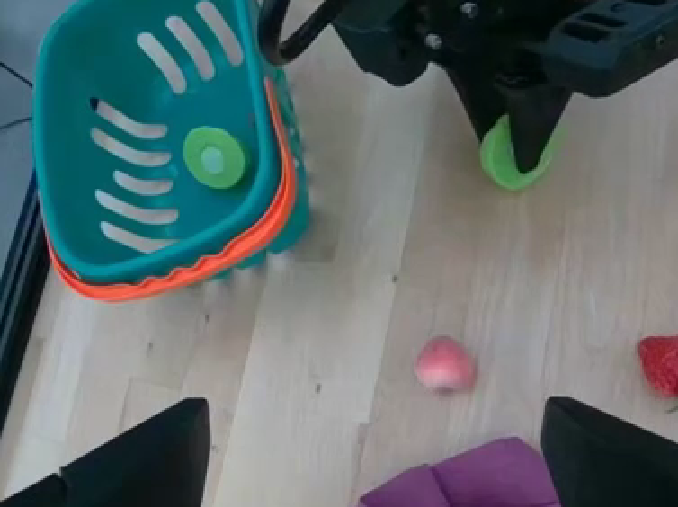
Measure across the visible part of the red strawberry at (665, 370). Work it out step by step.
True size ≈ 2.9 cm
Edges: (665, 337), (665, 396)
Apparent size = 396 − 337 = 59 px
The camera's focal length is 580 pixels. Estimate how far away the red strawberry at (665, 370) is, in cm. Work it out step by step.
Depth = focal length × true size ÷ apparent size = 580 × 2.9 ÷ 59 = 28.5 cm
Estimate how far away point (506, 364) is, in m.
0.332
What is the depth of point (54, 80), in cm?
39.5
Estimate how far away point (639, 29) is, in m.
0.213
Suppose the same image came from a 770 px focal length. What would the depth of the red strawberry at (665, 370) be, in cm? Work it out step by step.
Depth = focal length × true size ÷ apparent size = 770 × 2.9 ÷ 59 = 37.8 cm
